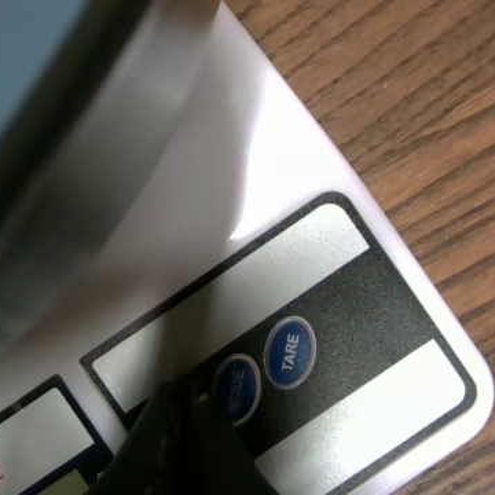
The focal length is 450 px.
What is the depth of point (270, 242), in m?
0.097
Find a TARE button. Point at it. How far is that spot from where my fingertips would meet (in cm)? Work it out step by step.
Where the fingertips would meet: pixel (185, 406), depth ≈ 9.5 cm
TARE button: pixel (289, 354), depth ≈ 9.6 cm
Ahead = object depth - fingertip depth = 9.6 - 9.5 = 0.1 cm
Right of the fingertips ≈ 2.2 cm
Down from the fingertips ≈ -1.1 cm
Total distance = sqrt(ahead^2 + right^2 + down^2) = sqrt(0.1^2 + 2.2^2 + (-1.1)^2) = 2.5 cm
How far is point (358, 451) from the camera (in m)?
0.095
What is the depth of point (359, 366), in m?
0.096
